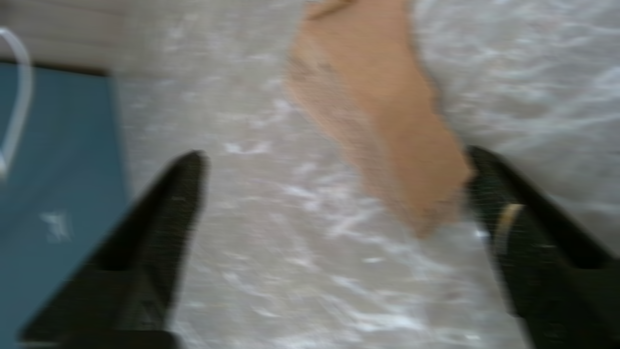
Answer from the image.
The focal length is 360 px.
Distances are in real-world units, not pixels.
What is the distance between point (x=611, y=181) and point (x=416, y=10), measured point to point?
3.5 inches

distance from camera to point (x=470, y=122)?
5.0 inches

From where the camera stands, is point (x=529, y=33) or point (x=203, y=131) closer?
Point (x=529, y=33)

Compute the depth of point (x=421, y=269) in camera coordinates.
5.9 inches

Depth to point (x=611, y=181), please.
3.9 inches

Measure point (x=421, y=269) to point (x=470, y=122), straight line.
2.4 inches

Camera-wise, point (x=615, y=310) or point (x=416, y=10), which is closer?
Point (x=615, y=310)

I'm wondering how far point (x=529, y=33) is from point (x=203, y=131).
9.6 inches

